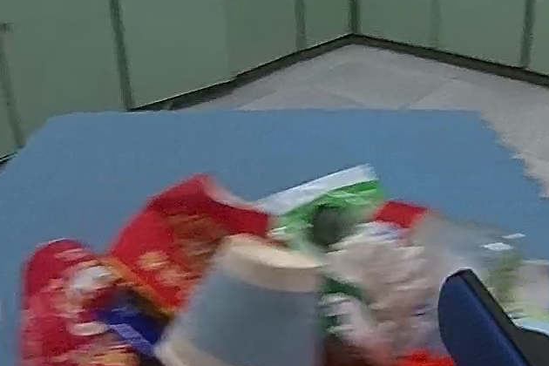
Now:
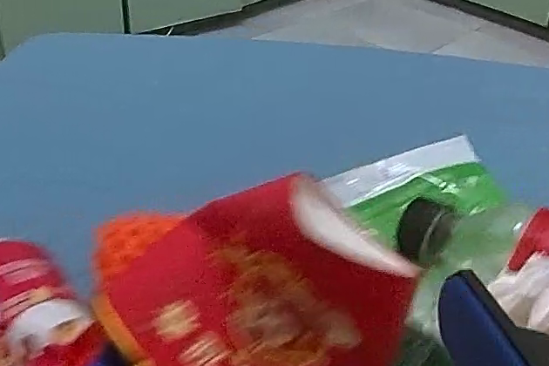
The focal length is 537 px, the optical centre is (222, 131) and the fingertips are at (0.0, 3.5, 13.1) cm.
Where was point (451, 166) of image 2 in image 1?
[354, 184]
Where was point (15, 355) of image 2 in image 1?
[72, 300]
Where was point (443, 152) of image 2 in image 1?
[349, 175]
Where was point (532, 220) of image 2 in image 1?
[383, 207]
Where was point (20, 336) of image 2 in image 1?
[76, 288]
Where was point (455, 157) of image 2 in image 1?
[358, 178]
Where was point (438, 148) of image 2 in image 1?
[346, 173]
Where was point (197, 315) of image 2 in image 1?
[166, 256]
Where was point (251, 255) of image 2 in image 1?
[186, 218]
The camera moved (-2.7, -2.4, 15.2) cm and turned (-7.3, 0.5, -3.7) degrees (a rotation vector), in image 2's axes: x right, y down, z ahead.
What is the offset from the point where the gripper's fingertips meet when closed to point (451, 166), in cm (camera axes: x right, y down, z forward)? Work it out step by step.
Match in image 1: (354, 184)
Lens distortion: too large to triangulate
Estimated depth ≈ 28.6 cm
Right of the camera ≈ 13.1 cm
Down from the camera ≈ 2.0 cm
Offset = (right, down, depth) - fingertips = (13.1, 2.0, 28.6) - (0.0, 3.5, 13.1) = (13.1, -1.5, 15.5) cm
Between the fingers? no
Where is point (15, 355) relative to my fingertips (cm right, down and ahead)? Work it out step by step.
Match in image 1: (72, 300)
Lens distortion: too large to triangulate
Estimated depth ≈ 16.6 cm
Right of the camera ≈ -7.3 cm
Down from the camera ≈ 7.8 cm
Offset = (right, down, depth) - fingertips = (-7.3, 7.8, 16.6) - (0.0, 3.5, 13.1) = (-7.3, 4.3, 3.5) cm
Between the fingers? no
